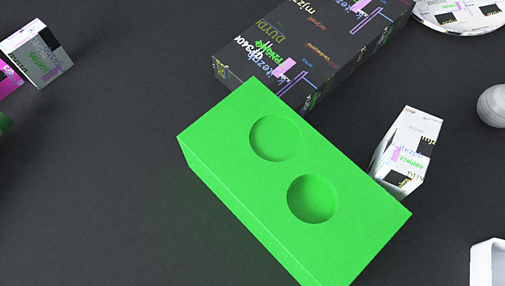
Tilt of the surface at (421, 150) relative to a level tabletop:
0 deg
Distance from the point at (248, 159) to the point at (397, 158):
10.4cm
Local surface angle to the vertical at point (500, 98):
54 deg
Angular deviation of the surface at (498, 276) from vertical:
90 deg
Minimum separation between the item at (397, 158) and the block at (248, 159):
0.4cm
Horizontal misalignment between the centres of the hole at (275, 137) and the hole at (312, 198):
5.4cm
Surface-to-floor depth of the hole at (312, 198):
1.1cm
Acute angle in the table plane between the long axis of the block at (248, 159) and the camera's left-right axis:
46 deg
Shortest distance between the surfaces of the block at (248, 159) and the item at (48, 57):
17.0cm
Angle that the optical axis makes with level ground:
65 deg
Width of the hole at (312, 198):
3.7cm
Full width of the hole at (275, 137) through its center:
4.0cm
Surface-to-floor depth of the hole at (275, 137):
0.4cm
